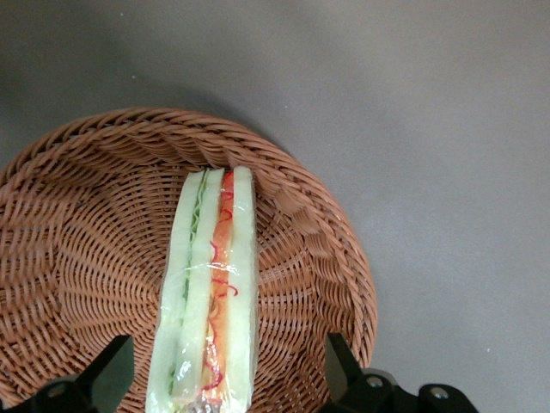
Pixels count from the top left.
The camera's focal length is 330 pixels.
camera depth of the wrapped sandwich seen at (x=209, y=292)	180mm
farther object (the point at (x=425, y=216) | the point at (x=185, y=400))	The point at (x=425, y=216)
the point at (x=459, y=331) observed depth	289mm
the point at (x=528, y=35) depth estimate	237mm
the point at (x=320, y=323) depth estimate	270mm
camera-to-point at (x=148, y=70) distance	249mm
